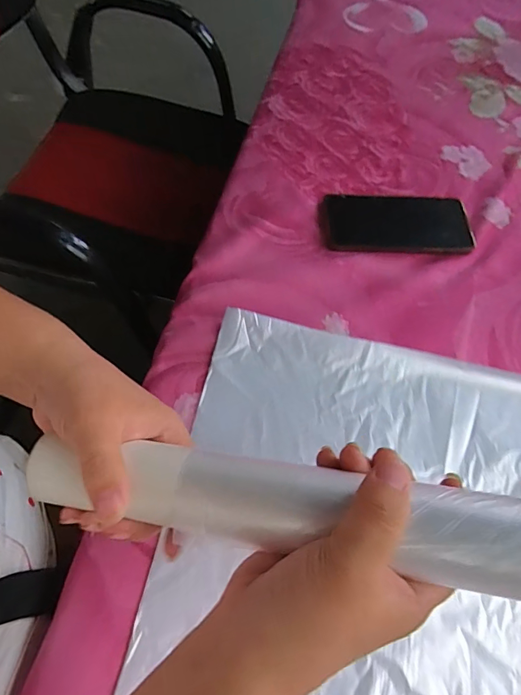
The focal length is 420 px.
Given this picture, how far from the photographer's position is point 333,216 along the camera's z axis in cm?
46.4

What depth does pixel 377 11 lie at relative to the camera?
2.099 ft

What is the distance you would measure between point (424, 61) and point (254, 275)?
17.21 inches

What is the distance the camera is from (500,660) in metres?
0.297

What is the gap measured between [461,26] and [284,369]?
0.631m

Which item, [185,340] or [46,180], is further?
[46,180]

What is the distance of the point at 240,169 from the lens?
20.03 inches

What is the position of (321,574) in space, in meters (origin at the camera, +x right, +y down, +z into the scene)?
(0.023, 0.086, 0.158)

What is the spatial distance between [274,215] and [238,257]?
72mm

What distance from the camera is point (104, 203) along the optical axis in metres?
0.821

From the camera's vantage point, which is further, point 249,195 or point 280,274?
point 249,195

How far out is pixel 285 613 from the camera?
15.7 centimetres

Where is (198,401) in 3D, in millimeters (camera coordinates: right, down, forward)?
(-55, 48, 367)

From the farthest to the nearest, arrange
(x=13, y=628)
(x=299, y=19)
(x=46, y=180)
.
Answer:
(x=46, y=180) > (x=299, y=19) > (x=13, y=628)

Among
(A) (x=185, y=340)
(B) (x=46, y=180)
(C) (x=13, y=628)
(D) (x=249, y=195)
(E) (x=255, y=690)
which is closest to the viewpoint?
(E) (x=255, y=690)

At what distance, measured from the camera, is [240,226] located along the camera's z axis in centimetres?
45.9

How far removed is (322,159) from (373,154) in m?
0.066

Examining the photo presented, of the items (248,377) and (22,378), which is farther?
(248,377)

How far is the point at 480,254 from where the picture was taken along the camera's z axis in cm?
45.5

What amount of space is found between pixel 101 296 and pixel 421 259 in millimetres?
469

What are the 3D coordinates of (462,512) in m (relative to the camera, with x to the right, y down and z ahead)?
(0.084, 0.068, 0.173)

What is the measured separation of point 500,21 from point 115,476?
84.7 centimetres

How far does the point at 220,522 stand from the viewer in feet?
0.638
